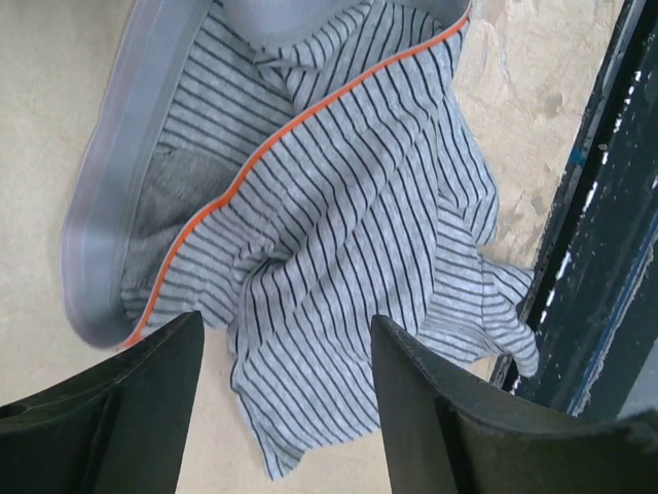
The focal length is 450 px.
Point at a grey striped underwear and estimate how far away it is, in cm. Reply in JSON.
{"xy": [282, 210], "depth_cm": 20.4}
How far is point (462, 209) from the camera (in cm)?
24.6
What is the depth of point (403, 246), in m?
0.214
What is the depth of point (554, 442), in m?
0.043
